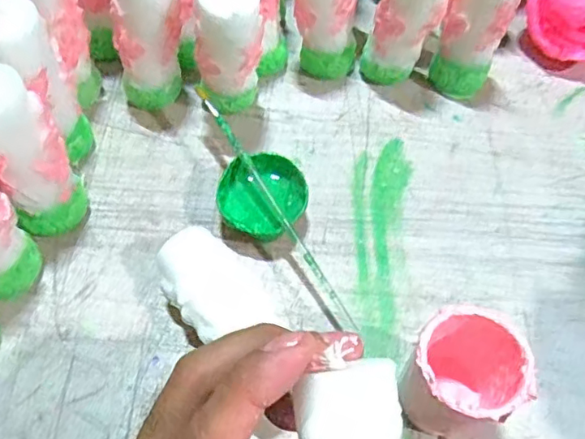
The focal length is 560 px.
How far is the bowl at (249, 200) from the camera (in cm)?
35.1
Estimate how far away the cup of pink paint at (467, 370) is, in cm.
27.6
